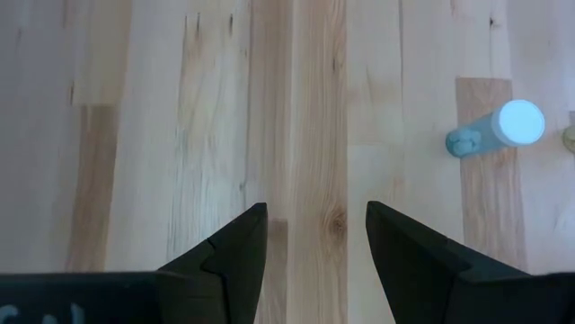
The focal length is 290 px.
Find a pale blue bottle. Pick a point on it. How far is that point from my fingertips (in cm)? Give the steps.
Where the fingertips would meet: at (317, 216), depth ≈ 11.0 cm
Pale blue bottle: at (512, 127), depth ≈ 16.5 cm
Forward = object depth - fingertip depth = 16.5 - 11.0 = 5.5 cm
Right of the fingertips ≈ 11.7 cm
Down from the fingertips ≈ -4.1 cm
Straight-line distance = √(forward² + right² + down²) = √(5.5² + 11.7² + (-4.1)²) = 13.6 cm
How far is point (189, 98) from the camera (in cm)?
22.7
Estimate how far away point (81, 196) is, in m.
0.21
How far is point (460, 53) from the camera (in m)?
0.24
